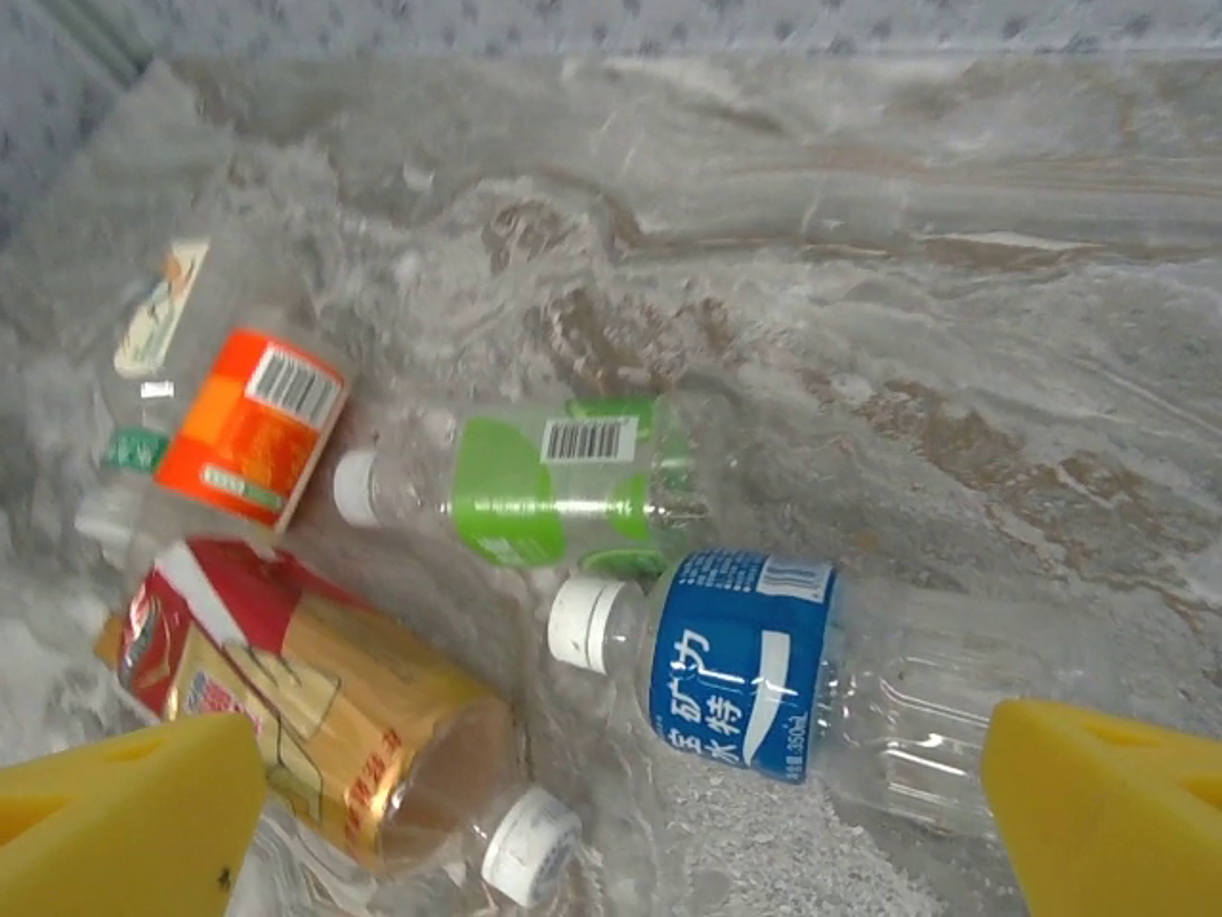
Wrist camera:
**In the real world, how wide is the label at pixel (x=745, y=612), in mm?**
Roughly 45 millimetres.

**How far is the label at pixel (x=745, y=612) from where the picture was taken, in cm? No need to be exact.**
It's 21 centimetres away.

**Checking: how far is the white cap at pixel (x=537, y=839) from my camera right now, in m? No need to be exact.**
I'd estimate 0.22 metres.

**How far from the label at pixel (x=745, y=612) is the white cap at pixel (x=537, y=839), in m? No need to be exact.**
It's about 0.09 metres.

